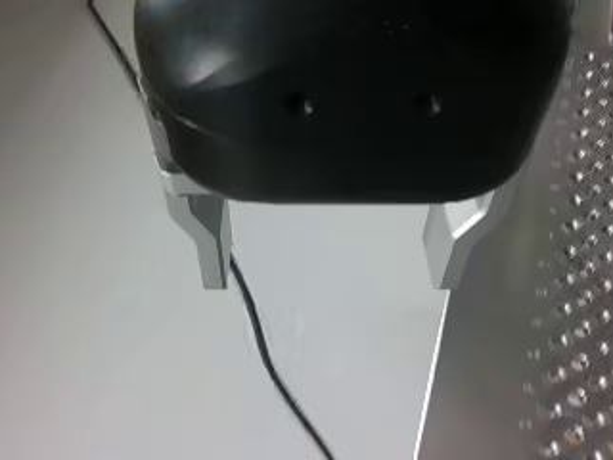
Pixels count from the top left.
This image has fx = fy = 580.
Q: Let me know the depth of the point at <204, 315>. [centimetres]
A: Estimated at 39.2 cm.
Q: How far from the camera would you say the point at <0, 367> is in centimetres?
A: About 39.9 cm from the camera.
Q: So how far away from us is the point at <382, 363> in this picture in centimetres?
A: About 33.8 cm from the camera.
